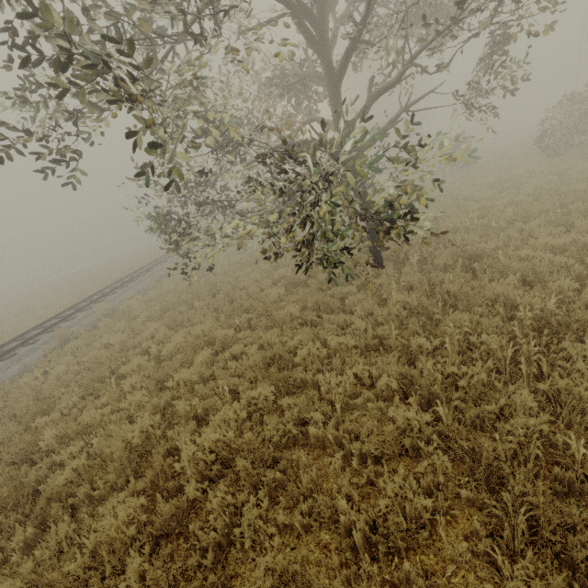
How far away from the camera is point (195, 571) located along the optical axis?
3.41 meters

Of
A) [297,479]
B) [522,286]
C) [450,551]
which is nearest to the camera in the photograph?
[450,551]

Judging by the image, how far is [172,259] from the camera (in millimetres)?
23766

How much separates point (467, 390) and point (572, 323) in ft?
5.79

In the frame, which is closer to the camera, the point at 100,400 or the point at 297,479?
the point at 297,479

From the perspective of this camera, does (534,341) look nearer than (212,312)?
Yes

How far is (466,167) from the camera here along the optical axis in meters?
22.9

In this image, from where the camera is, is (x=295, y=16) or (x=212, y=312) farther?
(x=212, y=312)

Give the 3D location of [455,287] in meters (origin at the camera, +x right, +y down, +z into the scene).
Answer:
(3.57, -0.15, 6.52)

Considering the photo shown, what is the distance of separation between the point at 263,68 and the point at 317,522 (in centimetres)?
1304

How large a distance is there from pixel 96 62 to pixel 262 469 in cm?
533

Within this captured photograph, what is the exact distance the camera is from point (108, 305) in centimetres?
1560

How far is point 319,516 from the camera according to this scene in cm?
352

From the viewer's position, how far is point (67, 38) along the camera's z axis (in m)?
3.23

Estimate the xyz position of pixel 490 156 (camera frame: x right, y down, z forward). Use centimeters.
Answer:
(1731, -1212, 2594)

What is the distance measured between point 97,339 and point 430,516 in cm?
1266

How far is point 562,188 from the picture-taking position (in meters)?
10.7

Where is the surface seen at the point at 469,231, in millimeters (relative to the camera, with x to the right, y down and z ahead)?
(6120, -2157, 10227)

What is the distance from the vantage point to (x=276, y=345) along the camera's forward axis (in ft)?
22.6

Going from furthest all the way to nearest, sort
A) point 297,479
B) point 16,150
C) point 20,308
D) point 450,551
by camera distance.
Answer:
point 20,308, point 16,150, point 297,479, point 450,551

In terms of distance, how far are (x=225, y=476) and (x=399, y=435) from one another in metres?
2.66
